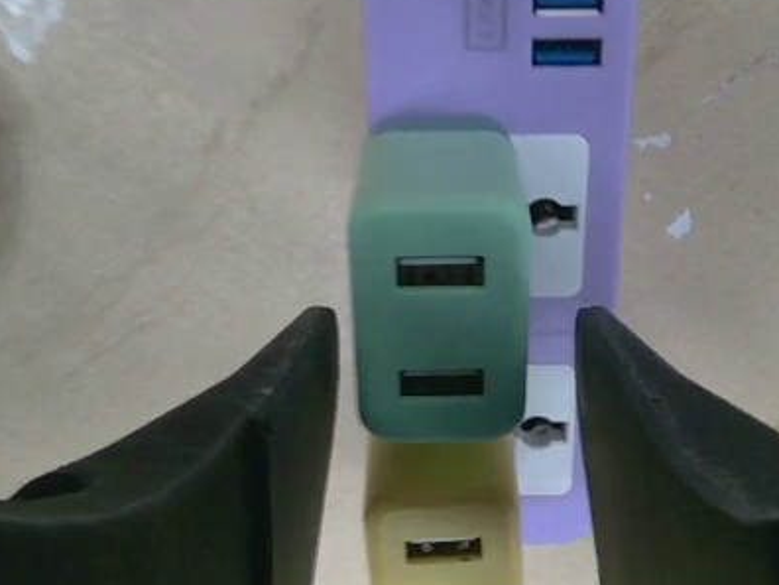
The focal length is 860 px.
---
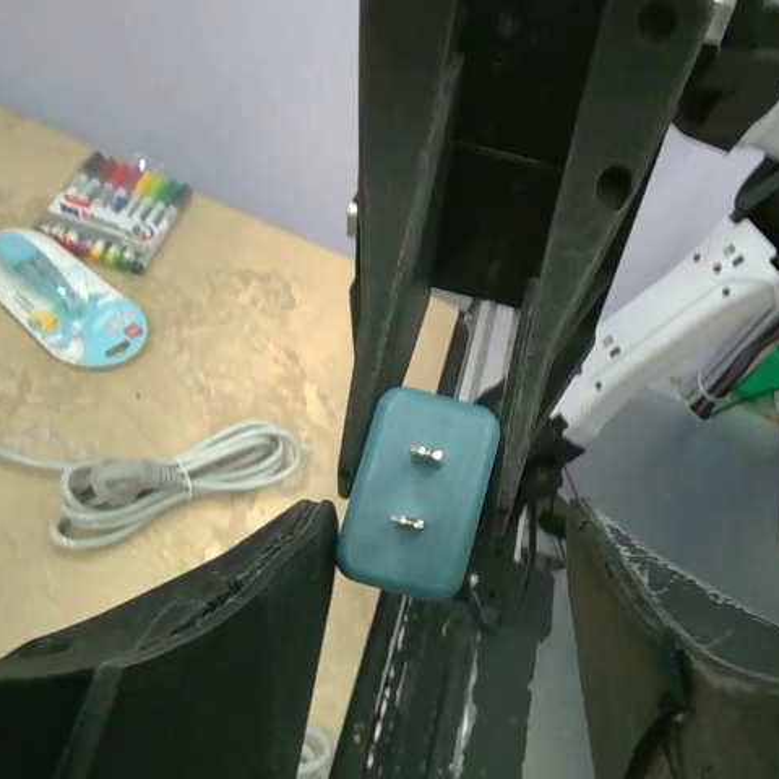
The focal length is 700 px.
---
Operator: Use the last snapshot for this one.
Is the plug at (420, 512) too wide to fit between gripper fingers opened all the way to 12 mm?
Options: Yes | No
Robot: Yes
